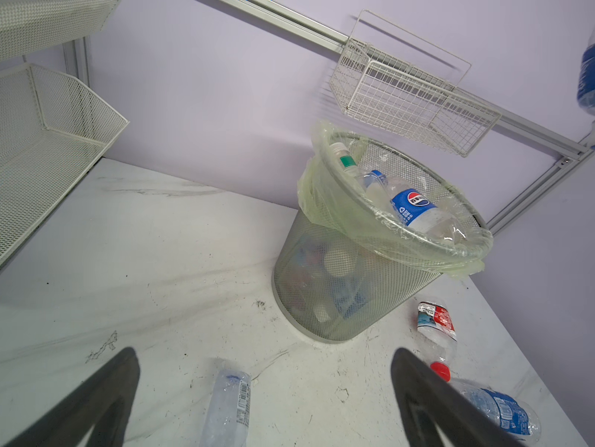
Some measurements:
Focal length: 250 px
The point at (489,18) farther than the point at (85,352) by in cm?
20.8
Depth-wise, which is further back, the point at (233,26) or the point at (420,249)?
point at (233,26)
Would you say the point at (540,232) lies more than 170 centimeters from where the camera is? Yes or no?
no
